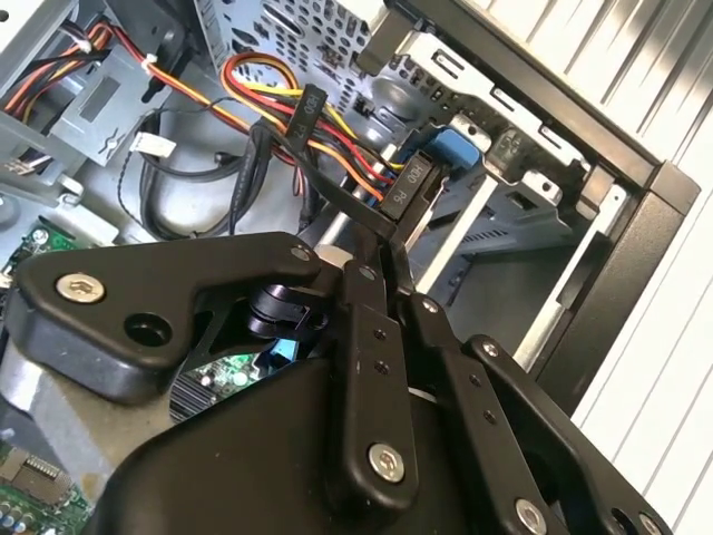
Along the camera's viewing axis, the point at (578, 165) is 16.1 centimetres out.
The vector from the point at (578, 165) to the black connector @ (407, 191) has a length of 6.5 centimetres.
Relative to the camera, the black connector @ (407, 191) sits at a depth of 15.7 centimetres.
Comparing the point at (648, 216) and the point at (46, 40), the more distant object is the point at (46, 40).
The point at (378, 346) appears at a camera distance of 8.9 centimetres.
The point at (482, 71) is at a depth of 15.5 centimetres.
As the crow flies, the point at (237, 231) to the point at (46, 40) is 14.3 centimetres.
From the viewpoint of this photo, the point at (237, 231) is 29.9 centimetres away.
